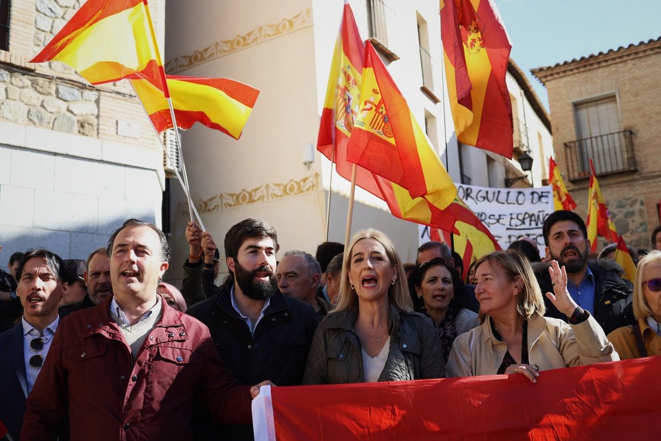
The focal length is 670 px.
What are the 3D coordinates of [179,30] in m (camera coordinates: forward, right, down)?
(12.36, -2.78, -3.50)

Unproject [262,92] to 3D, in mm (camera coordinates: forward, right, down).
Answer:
(11172, -1129, -2136)

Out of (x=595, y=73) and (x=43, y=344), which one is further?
(x=595, y=73)

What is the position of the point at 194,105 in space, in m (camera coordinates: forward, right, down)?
(5.44, -1.11, -0.93)

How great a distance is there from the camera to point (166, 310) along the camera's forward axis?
125 inches

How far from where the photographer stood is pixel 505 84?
575 cm

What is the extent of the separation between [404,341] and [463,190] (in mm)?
6670

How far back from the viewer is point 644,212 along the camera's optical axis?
1708 centimetres

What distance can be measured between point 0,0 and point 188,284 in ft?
16.6

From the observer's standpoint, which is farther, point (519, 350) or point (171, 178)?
point (171, 178)

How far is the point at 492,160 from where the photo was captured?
18781mm

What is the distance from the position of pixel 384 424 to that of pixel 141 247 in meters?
1.41

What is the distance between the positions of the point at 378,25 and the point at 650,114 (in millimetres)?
8881

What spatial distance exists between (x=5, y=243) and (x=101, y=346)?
4687 millimetres

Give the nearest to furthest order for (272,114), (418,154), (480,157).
(418,154) → (272,114) → (480,157)

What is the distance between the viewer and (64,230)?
7.47 metres

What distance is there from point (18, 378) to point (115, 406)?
1058mm

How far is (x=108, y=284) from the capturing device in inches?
172

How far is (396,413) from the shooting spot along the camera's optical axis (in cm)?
310

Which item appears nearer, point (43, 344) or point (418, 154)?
point (43, 344)

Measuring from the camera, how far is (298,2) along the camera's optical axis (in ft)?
36.0

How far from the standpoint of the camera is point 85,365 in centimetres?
291

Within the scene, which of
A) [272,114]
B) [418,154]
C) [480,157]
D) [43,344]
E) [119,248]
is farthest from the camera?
[480,157]
